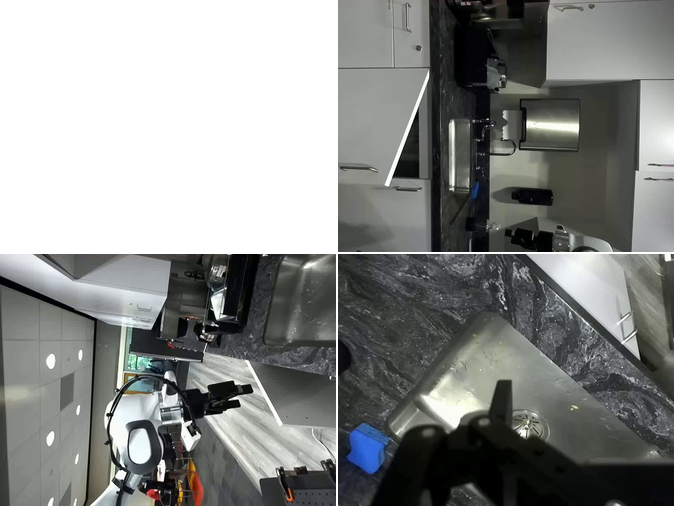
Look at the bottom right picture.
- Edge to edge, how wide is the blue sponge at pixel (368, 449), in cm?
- 8.6 centimeters.
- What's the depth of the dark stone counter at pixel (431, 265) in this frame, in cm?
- 46.4 centimeters.
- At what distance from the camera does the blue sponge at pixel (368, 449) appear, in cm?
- 65.5 centimeters.
